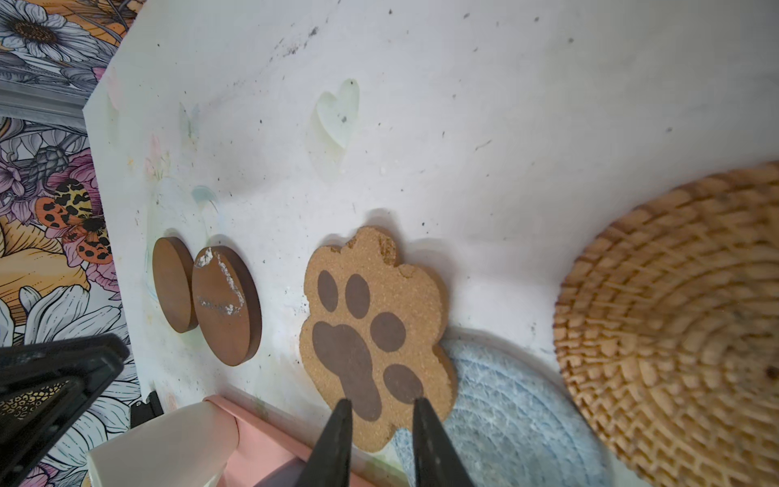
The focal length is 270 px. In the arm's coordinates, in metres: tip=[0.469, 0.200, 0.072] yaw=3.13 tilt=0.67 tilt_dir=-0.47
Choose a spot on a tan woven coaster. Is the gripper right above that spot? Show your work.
Tan woven coaster: pixel (666, 317)
Spot straight below the gripper: (447, 343)
Offset right in the picture ≈ 0.076 m
Offset up in the picture ≈ 0.032 m
Picture right, in the arm's axes = (cos(yaw), sin(yaw)) = (cos(3.13), sin(3.13)) = (-1.000, 0.012)
Picture up, in the arm's axes = (-sin(yaw), cos(yaw)) = (-0.012, -1.000)
Move = offset right * picture right + offset up * picture up = 0.076 * (-1.000, 0.012) + 0.032 * (-0.012, -1.000) = (-0.076, -0.031) m
New position = tip + move = (0.469, 0.200) + (-0.076, -0.031) = (0.393, 0.169) m
Distance to move = sqrt((-0.076)^2 + (-0.031)^2) = 0.082 m
Lined up (within 0.02 m)? 0.082 >= 0.02, so no
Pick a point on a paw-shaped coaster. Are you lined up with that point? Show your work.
Paw-shaped coaster: pixel (374, 357)
Spot straight below the gripper: (447, 343)
Offset right in the picture ≈ -0.043 m
Offset up in the picture ≈ -0.019 m
Picture right, in the arm's axes = (cos(yaw), sin(yaw)) = (cos(3.13), sin(3.13)) = (-1.000, 0.012)
Picture up, in the arm's axes = (-sin(yaw), cos(yaw)) = (-0.012, -1.000)
Move = offset right * picture right + offset up * picture up = -0.043 * (-1.000, 0.012) + (-0.019) * (-0.012, -1.000) = (0.043, 0.018) m
New position = tip + move = (0.469, 0.200) + (0.043, 0.018) = (0.512, 0.218) m
Distance to move = sqrt(0.043^2 + 0.018^2) = 0.047 m
Lined up (within 0.02 m)? 0.047 >= 0.02, so no
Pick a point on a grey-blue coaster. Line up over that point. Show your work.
Grey-blue coaster: pixel (523, 438)
Spot straight below the gripper: (447, 343)
Offset right in the picture ≈ 0.038 m
Offset up in the picture ≈ -0.034 m
Picture right, in the arm's axes = (cos(yaw), sin(yaw)) = (cos(3.13), sin(3.13)) = (-1.000, 0.012)
Picture up, in the arm's axes = (-sin(yaw), cos(yaw)) = (-0.012, -1.000)
Move = offset right * picture right + offset up * picture up = 0.038 * (-1.000, 0.012) + (-0.034) * (-0.012, -1.000) = (-0.038, 0.034) m
New position = tip + move = (0.469, 0.200) + (-0.038, 0.034) = (0.431, 0.234) m
Distance to move = sqrt((-0.038)^2 + 0.034^2) = 0.051 m
Lined up before the move (within 0.02 m)? 0.051 >= 0.02, so no
